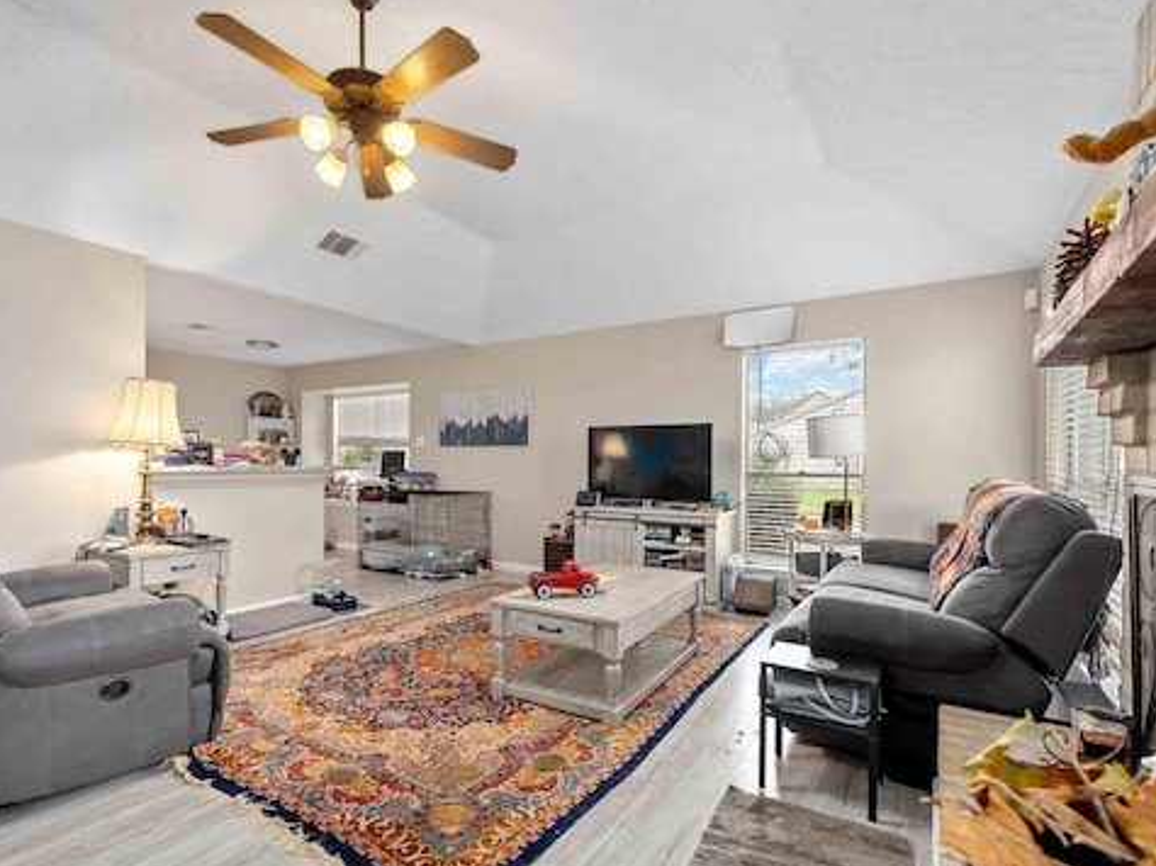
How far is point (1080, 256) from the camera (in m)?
1.44
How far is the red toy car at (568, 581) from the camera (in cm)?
290.4
